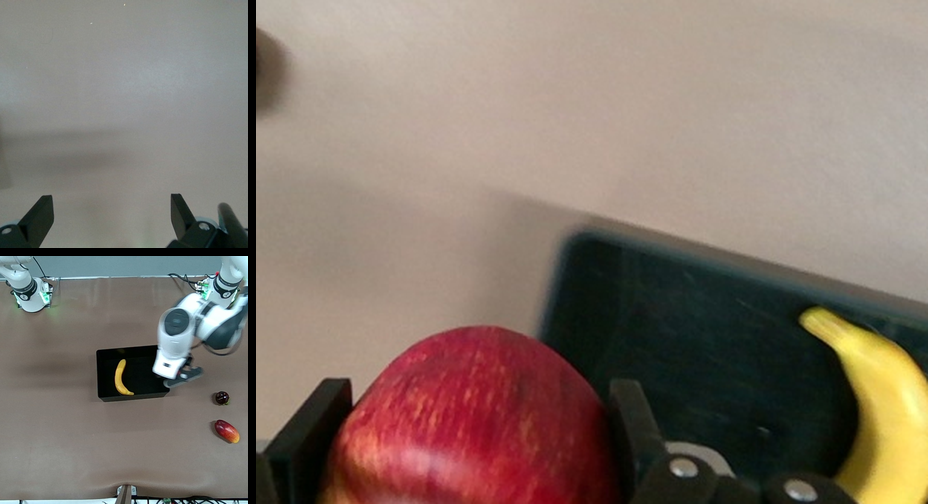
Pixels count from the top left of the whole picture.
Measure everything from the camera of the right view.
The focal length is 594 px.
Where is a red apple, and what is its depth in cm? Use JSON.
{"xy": [465, 462], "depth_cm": 11.7}
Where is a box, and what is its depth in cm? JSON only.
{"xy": [679, 315], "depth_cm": 38.4}
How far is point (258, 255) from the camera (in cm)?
42.3
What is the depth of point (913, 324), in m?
0.362
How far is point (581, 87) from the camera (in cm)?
37.5
